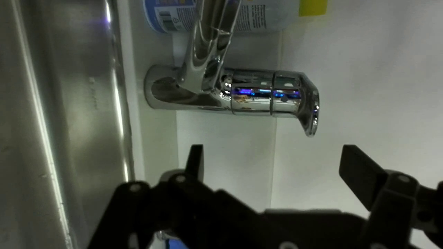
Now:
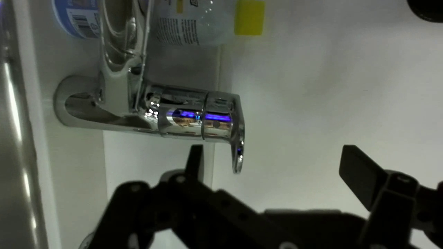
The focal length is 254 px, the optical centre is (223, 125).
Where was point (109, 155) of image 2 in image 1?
[181, 136]
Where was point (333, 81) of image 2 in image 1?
[399, 55]
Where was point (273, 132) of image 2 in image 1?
[335, 110]
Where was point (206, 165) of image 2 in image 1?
[268, 144]
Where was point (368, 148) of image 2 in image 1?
[440, 124]
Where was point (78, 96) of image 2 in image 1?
[161, 81]
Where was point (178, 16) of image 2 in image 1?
[249, 3]
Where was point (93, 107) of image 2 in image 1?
[177, 89]
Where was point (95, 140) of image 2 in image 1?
[171, 123]
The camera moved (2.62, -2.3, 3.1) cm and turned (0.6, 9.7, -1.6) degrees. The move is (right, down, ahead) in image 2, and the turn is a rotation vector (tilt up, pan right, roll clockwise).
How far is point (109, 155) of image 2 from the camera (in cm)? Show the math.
In image 1: (181, 136)
Lens distortion: small
Without the rotation = (181, 136) rotated by (-0.6, -9.7, 1.6) degrees = (135, 137)
Disparity in x = 135 - 109 = 26 px
Pixels from centre = 135 - 223 = -88 px
Depth = (focal length * move right - pixels from centre * move ahead) / disparity = (254 * 2.62 - (-88) * 3.1) / 26 = (665.48 - (-272.8)) / 26 = 938.28 / 26 = 36.1 cm
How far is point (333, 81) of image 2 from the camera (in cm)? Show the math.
In image 1: (399, 55)
Lens distortion: small
Without the rotation = (399, 55) rotated by (-0.6, -9.7, 1.6) degrees = (343, 68)
Disparity in y = 68 - 81 = -13 px
Pixels from centre = 68 - 125 = -57 px
Depth = (focal length * move down - pixels from centre * move ahead) / disparity = (254 * (-2.3) - (-57) * 3.1) / (-13) = (-584.2 - (-176.7)) / (-13) = -407.5 / (-13) = 31.3 cm
